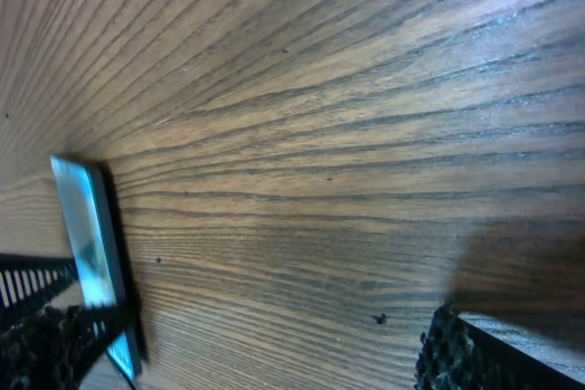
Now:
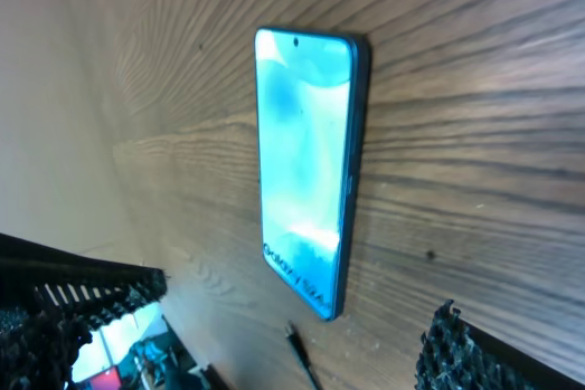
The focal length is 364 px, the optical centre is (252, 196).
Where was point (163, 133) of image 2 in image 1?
out of view
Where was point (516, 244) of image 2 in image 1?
[184, 241]
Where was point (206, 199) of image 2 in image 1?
[33, 250]
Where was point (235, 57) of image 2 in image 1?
[31, 125]
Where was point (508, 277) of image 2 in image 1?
[188, 264]
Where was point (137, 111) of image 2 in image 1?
out of view
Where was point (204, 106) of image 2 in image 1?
[18, 166]
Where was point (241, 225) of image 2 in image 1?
hidden
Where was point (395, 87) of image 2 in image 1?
[116, 148]
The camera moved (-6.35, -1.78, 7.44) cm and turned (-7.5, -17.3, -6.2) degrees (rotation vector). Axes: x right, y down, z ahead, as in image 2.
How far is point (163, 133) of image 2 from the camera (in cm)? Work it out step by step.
In image 1: out of view, so can't triangulate
Estimated depth ~ 43.0 cm
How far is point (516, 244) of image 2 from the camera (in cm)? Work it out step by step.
In image 1: (184, 241)
Lens distortion: small
With the camera's turn undone = (184, 241) rotated by (7.5, 17.3, 6.2) degrees = (293, 191)
Disparity in x = 293 - 516 = -223 px
Pixels from centre = 293 - 252 = 41 px
Depth = (focal length * move right - pixels from centre * move ahead) / disparity = (364 * (-6.35) - 41 * 7.44) / (-223) = (-2311.4 - 305.04) / (-223) = -2616.44 / (-223) = 11.7 cm
